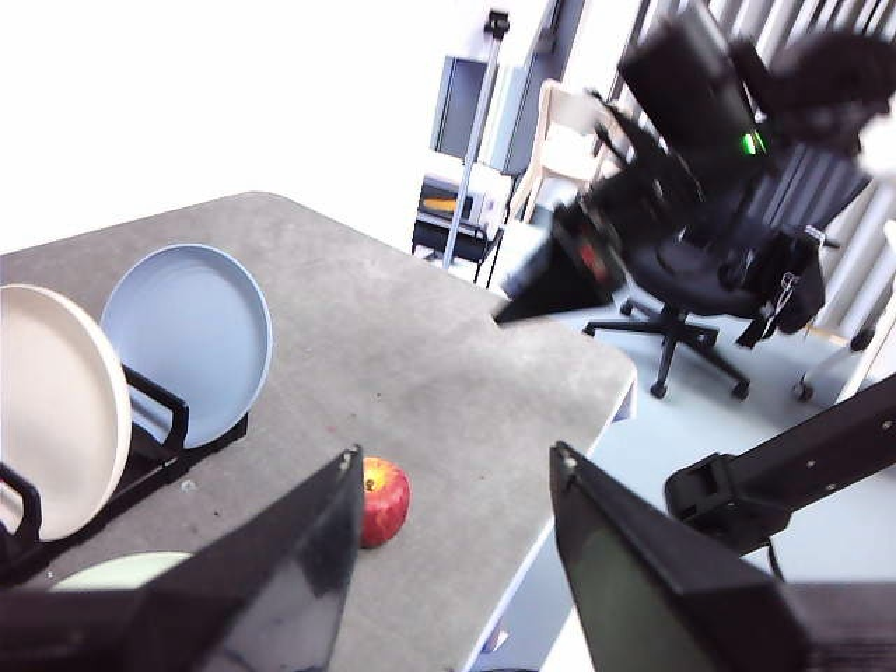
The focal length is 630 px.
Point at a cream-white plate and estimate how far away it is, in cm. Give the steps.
Position in the image: (63, 385)
Edges: (65, 297), (65, 536)
Size in pixels = 536 − 297 = 239 px
True size ≈ 18.1 cm
Distance = focal length × true size / size in pixels = 630 × 18.1 / 239 = 47.7 cm
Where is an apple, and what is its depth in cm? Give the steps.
Position in the image: (387, 489)
Edges: (385, 541), (386, 461)
Size in pixels = √((386 − 385)² + (541 − 461)²) = 80 px
True size ≈ 7.1 cm
Distance = focal length × true size / size in pixels = 630 × 7.1 / 80 = 55.9 cm
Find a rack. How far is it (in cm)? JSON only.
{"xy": [154, 465], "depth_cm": 58.0}
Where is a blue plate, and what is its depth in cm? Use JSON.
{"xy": [185, 318], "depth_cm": 63.5}
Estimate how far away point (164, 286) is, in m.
0.640
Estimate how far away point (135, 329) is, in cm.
63.7
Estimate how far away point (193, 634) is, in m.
0.064
